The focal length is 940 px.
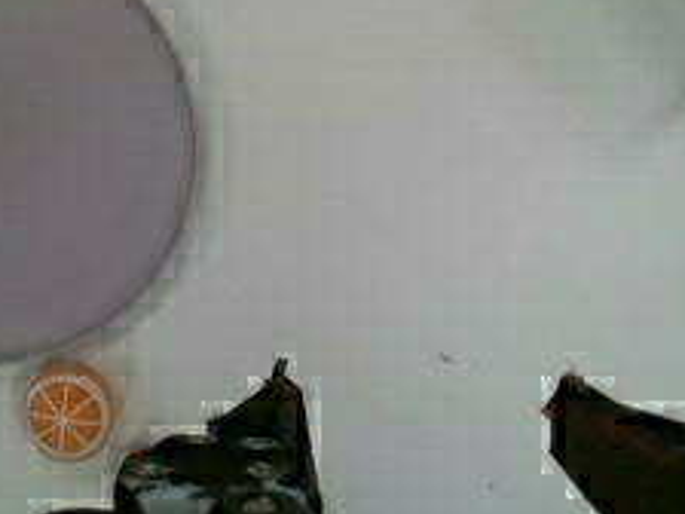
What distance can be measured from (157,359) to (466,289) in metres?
0.18

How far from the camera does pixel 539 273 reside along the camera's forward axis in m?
0.54

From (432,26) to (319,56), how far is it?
0.07m

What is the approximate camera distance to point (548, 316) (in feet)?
1.77

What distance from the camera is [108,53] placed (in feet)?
1.66

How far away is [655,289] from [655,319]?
0.056ft

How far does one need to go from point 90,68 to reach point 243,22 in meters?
0.09

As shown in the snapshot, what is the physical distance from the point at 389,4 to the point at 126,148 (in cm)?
17.0

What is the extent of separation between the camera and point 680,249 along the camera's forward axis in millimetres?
550

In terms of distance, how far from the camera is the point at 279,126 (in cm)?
52.7

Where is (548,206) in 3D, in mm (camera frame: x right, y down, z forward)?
(115, -28, 544)

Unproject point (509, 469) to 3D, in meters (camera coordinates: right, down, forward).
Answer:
(0.091, 0.117, 0.535)

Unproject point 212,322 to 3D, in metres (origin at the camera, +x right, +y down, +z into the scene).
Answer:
(-0.072, 0.037, 0.521)

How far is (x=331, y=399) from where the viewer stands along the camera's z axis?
526 mm

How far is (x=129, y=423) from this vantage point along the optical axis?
51.5 centimetres

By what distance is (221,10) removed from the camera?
525mm

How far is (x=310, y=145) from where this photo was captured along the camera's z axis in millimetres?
529

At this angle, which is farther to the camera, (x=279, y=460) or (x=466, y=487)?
(x=466, y=487)

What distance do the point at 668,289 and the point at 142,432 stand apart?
0.30m

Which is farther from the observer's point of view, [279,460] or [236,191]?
[236,191]

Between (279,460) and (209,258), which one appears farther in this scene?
(209,258)
